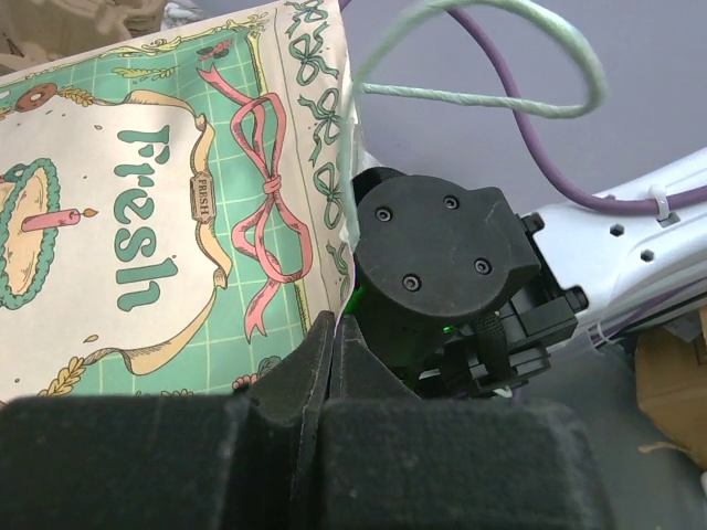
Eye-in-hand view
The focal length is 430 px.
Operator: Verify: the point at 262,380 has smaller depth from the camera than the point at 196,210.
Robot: Yes.
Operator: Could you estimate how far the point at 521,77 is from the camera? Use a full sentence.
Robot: The estimated depth of the point at 521,77 from the camera is 50.8 centimeters.
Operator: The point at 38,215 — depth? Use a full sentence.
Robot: In this image, the depth of the point at 38,215 is roughly 19.0 centimeters.
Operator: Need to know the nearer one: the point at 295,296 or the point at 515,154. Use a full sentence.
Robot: Between the point at 295,296 and the point at 515,154, the lens is nearest to the point at 295,296.
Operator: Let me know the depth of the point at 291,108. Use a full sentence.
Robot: The depth of the point at 291,108 is 18.8 centimeters.
